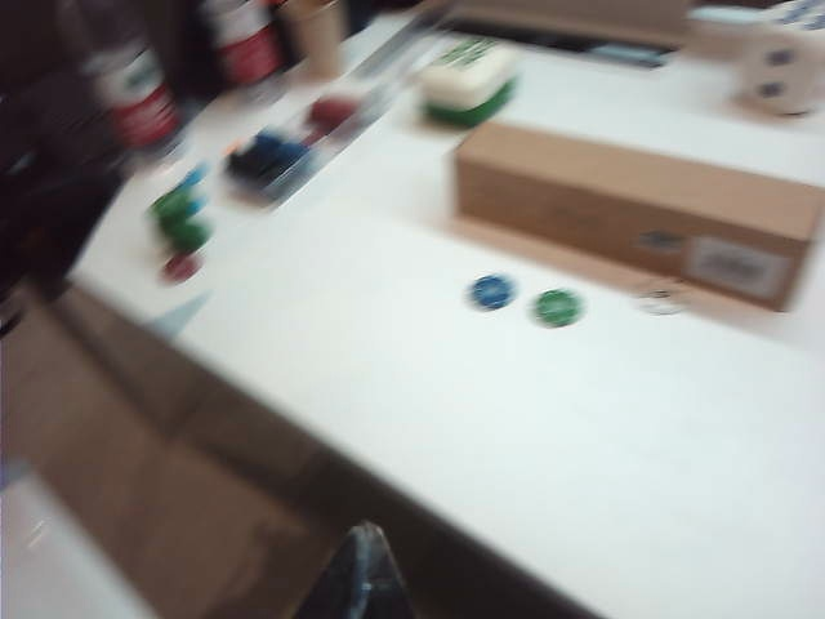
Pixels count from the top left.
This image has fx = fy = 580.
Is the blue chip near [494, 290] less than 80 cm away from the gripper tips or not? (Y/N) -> Y
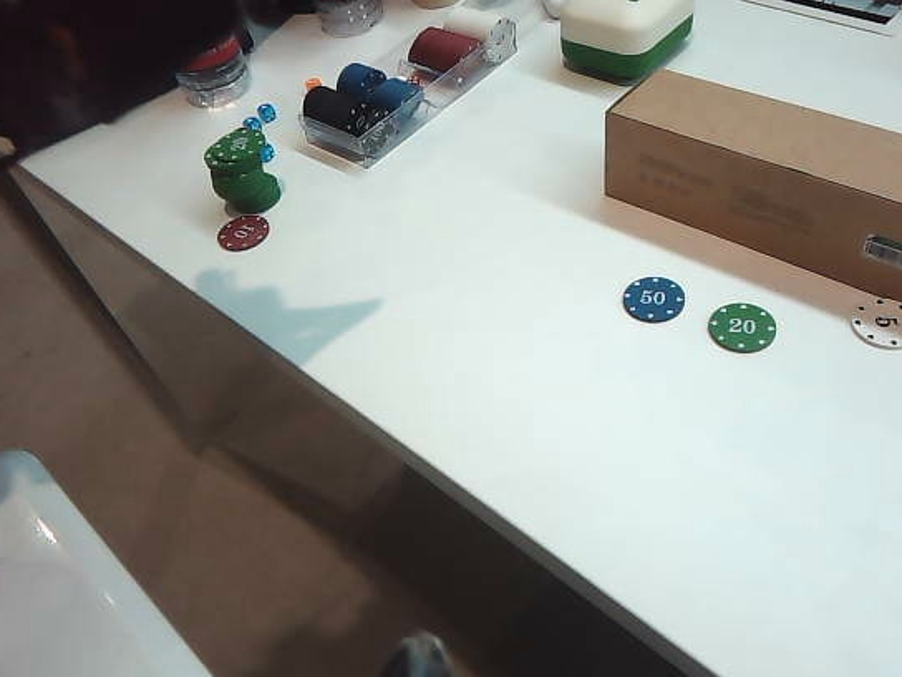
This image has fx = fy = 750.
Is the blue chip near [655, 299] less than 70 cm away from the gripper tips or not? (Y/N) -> Y
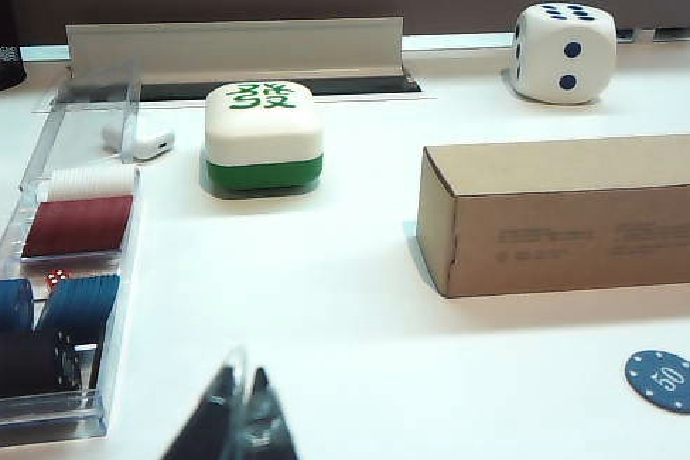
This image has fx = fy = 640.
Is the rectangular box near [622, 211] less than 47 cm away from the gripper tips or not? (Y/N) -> Y
